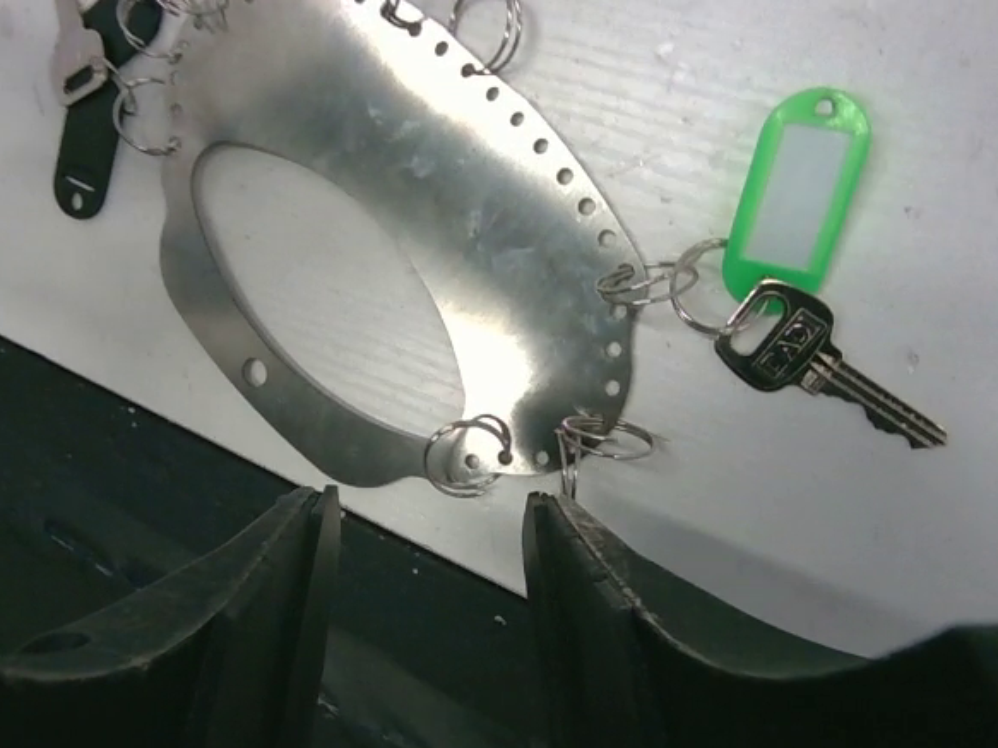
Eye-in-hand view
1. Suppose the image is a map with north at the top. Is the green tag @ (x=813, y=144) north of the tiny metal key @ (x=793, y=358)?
Yes
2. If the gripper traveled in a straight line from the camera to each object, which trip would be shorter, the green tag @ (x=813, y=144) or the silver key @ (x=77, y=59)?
The green tag
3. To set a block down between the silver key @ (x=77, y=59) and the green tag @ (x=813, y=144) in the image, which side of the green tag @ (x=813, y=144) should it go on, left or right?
Left
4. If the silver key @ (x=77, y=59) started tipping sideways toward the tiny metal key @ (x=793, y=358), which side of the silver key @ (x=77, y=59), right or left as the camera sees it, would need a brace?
Right
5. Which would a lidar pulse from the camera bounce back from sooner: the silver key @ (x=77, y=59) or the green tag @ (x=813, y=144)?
The green tag
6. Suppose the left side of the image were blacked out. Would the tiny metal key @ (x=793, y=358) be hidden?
No
